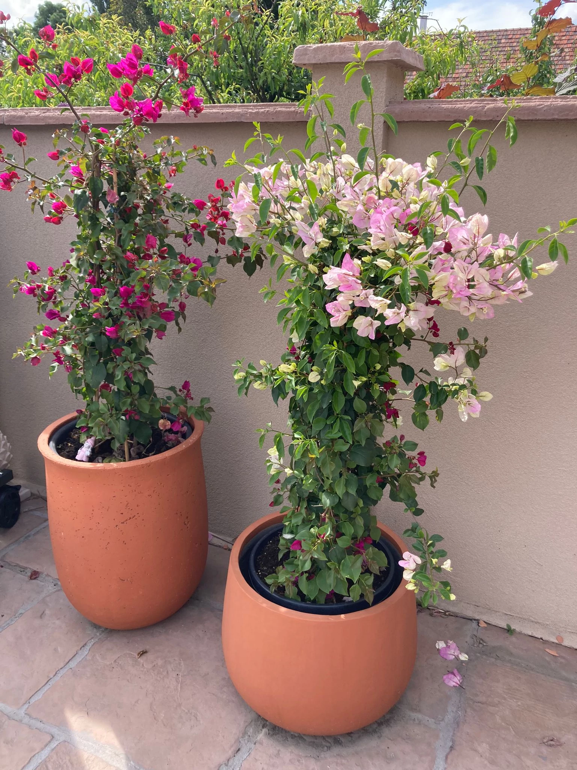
### how far is it the round terracotta planter at x=316, y=654 to the black pot rim at x=314, y=606
(Unit: meters)
Roughly 0.10 m in a straight line.

### If I'm looking through this camera, how far away is the round terracotta planter at x=316, y=654? (Unit: meters)
Roughly 1.62 m from the viewpoint.

### Which one is more in the foreground, the surface at x=403, y=488 or the surface at x=536, y=518?
Pretty sure it's the surface at x=403, y=488.

### Distance from the surface at x=501, y=412 to the surface at x=536, y=518? (Unit: meters)
Roughly 0.31 m.

